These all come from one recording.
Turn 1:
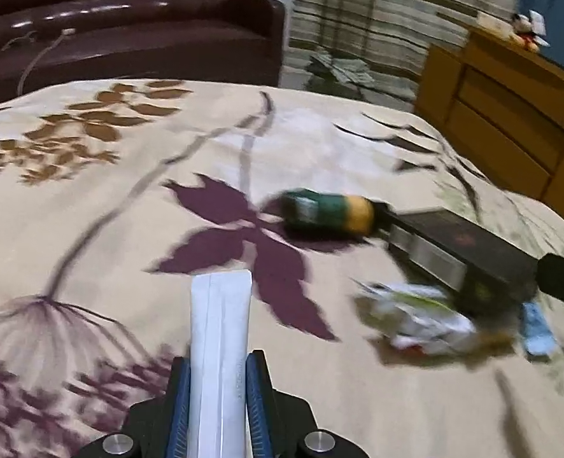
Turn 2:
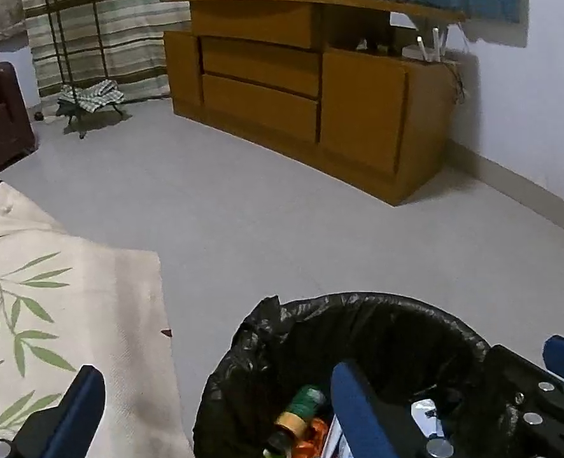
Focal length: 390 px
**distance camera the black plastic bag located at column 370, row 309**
329 millimeters.

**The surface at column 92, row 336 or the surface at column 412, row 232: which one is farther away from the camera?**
The surface at column 412, row 232.

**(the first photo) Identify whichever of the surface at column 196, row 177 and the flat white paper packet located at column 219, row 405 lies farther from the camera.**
The surface at column 196, row 177.

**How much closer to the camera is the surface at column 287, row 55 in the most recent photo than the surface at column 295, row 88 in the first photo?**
916 millimeters.

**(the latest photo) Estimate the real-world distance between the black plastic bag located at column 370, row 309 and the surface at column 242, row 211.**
1004 millimeters.

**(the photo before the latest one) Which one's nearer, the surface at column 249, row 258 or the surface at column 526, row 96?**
The surface at column 249, row 258.

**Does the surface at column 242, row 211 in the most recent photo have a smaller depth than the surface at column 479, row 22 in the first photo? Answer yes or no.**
Yes.

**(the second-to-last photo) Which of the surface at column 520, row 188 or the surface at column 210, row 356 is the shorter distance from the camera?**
The surface at column 210, row 356.

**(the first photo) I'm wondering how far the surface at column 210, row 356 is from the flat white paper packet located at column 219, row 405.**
16 millimeters.

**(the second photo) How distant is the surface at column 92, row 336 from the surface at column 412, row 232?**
1188 millimeters.

